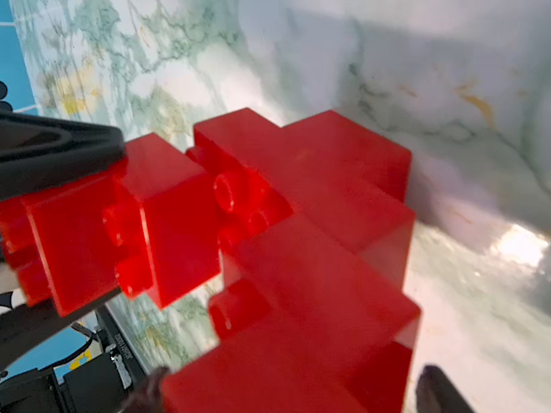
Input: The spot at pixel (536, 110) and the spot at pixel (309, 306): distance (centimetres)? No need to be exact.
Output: 6 centimeters
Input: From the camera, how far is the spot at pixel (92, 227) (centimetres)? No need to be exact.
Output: 11 centimeters
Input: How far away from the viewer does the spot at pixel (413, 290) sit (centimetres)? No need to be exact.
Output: 13 centimeters
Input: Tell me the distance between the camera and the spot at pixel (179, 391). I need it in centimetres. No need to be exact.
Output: 7 centimeters
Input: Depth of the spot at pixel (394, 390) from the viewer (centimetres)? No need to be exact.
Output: 8 centimeters
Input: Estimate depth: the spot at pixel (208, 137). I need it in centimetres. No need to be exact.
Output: 12 centimeters
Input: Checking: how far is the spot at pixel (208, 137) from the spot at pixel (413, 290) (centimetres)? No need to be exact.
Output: 7 centimeters
